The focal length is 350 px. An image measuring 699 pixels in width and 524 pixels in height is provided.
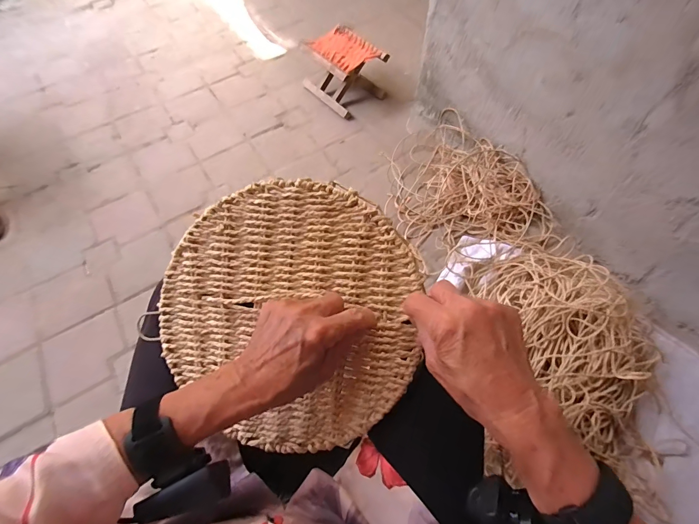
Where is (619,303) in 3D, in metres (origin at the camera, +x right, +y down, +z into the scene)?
(0.630, 0.098, 0.827)

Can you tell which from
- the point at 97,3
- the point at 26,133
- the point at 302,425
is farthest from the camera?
the point at 97,3

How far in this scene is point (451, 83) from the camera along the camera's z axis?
118.6 cm

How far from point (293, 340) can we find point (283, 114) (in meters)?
1.36

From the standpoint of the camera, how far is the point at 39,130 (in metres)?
1.38

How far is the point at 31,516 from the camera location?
0.793ft

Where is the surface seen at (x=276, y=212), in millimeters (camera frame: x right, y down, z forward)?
(-77, -52, 374)

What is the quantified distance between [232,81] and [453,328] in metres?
1.65

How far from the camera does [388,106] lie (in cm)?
145.7

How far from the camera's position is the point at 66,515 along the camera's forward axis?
25.1cm

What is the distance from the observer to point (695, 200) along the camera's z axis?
791mm

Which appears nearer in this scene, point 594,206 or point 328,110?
point 594,206

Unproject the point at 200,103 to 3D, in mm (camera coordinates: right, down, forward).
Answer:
(-628, -670, 1494)

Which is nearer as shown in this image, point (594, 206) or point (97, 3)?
point (594, 206)

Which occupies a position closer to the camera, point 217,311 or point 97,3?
point 217,311

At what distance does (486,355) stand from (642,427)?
0.94 m

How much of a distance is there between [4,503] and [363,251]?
33.1cm

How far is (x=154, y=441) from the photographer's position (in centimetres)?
28.3

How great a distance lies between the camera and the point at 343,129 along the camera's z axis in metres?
1.39

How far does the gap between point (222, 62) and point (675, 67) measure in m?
1.64

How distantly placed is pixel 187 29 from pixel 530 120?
173.6cm

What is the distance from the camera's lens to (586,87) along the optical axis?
0.85m

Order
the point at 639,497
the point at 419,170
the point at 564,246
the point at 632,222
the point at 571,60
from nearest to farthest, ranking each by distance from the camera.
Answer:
the point at 639,497, the point at 571,60, the point at 632,222, the point at 564,246, the point at 419,170
